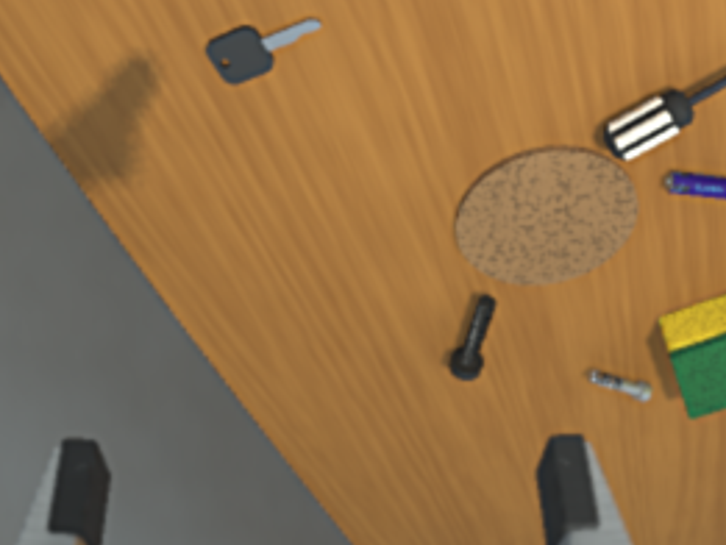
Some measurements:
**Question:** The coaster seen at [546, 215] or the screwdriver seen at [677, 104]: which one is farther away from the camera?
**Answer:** coaster

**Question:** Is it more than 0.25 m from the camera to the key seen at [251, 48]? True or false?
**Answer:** true

